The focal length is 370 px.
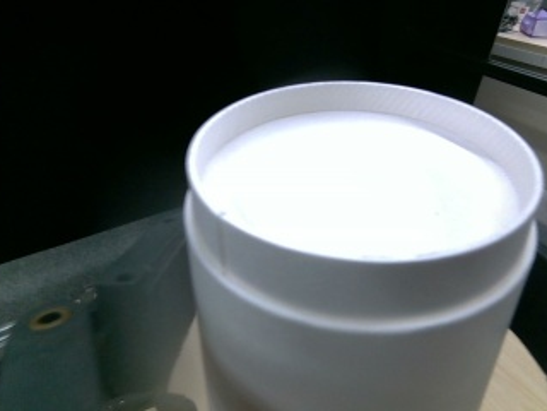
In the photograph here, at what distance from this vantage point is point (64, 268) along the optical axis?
1.462 m

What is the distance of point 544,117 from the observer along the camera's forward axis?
4.215ft

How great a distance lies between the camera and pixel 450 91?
3.718 ft

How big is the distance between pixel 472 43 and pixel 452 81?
119mm

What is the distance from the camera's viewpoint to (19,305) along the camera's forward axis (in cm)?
143.3

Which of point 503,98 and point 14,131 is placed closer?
point 14,131

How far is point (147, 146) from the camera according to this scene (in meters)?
1.023

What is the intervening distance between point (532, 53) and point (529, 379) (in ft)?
4.069

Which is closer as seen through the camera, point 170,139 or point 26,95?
point 26,95

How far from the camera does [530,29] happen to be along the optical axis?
131.9 cm

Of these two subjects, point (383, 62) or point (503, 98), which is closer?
point (383, 62)

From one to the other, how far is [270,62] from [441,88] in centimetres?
56.2

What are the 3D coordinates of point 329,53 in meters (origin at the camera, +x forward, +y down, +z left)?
(0.935, -0.386, -0.143)

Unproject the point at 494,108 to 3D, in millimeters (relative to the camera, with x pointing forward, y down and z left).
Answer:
(1461, -404, -923)

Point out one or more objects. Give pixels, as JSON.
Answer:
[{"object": "topmost cup", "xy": [361, 257]}]

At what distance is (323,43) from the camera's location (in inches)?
36.09

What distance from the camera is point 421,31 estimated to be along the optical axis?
983mm

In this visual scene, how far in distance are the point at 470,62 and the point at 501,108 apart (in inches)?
18.35
